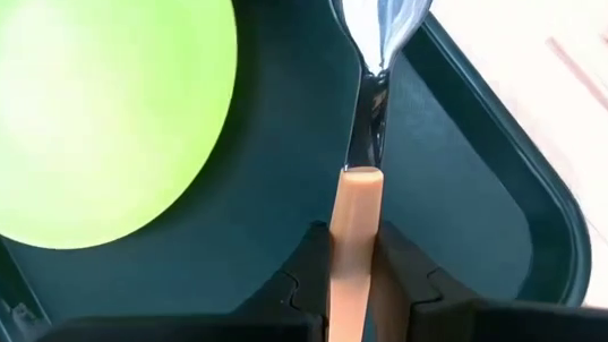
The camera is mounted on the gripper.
- Say how far pixel (x=215, y=261) is from the fork at (x=379, y=17). In millimetres, please.
= 209
- What's the distance to pixel (x=94, y=169) from the camera position, in millimetres?
= 254
- Depth of the fork at (x=379, y=17) from the viewer, in millimetres?
= 75
- What's the distance from my viewpoint to pixel (x=317, y=125), in millimetres?
= 240
- How far is pixel (x=61, y=302) from where the picture was taken, in millimetres?
= 262
- How much distance separates the camera from pixel (x=128, y=45), in millimetres?
= 257
- Estimate depth: pixel (x=168, y=83). In millimetres, please.
= 248
- Using depth, how far is pixel (x=94, y=169) from pixel (x=61, y=302), in millimetres?
= 101
